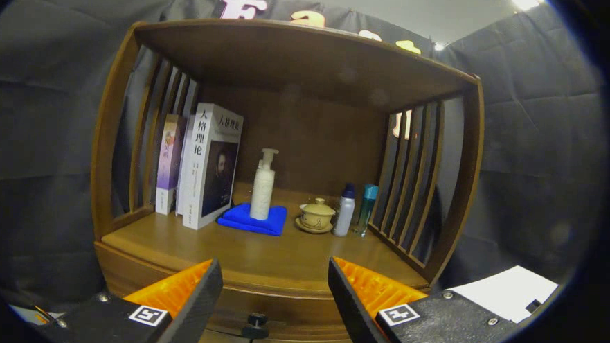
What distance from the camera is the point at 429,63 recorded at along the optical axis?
249 millimetres

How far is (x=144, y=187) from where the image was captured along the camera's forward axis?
34.0 cm

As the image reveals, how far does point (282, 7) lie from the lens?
3.437ft

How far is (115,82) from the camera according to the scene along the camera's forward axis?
0.195 metres

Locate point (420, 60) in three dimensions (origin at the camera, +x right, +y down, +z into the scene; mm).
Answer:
(167, -171, 249)

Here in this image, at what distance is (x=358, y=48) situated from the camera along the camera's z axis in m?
0.256

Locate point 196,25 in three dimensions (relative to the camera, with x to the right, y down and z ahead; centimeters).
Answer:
(-13.3, -21.8, 21.0)

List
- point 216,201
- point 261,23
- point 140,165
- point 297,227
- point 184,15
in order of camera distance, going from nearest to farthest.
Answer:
point 261,23 → point 140,165 → point 216,201 → point 297,227 → point 184,15

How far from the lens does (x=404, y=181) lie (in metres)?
0.462

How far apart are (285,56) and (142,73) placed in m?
0.825

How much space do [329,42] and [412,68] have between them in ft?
0.434

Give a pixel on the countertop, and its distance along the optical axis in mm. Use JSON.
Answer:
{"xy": [254, 257], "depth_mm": 326}

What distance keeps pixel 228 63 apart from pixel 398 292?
44.1 centimetres

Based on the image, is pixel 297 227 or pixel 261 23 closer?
pixel 261 23

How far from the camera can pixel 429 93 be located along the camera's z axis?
36.0cm

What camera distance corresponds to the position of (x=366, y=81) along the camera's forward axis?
0.378 meters

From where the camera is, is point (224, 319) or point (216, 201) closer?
point (224, 319)

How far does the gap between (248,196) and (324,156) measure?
22.8 cm

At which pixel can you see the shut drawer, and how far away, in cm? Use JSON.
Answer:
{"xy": [268, 312], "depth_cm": 24.1}
